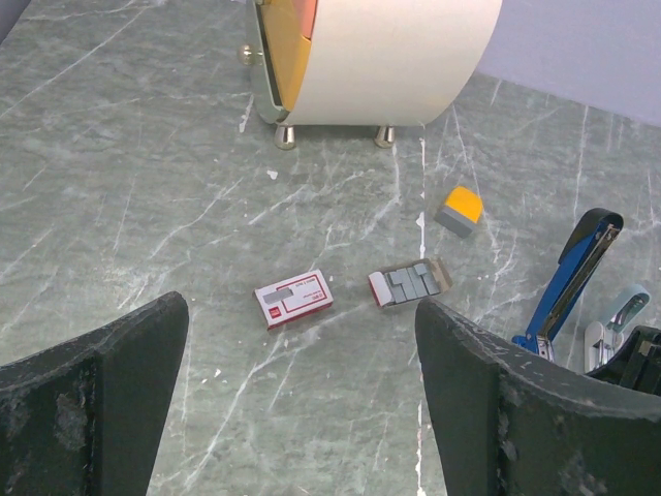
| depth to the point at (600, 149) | 0.664m |
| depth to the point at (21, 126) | 0.444m |
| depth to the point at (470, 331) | 0.109m |
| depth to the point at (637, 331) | 0.331m |
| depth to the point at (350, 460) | 0.387m |
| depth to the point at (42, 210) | 0.413m |
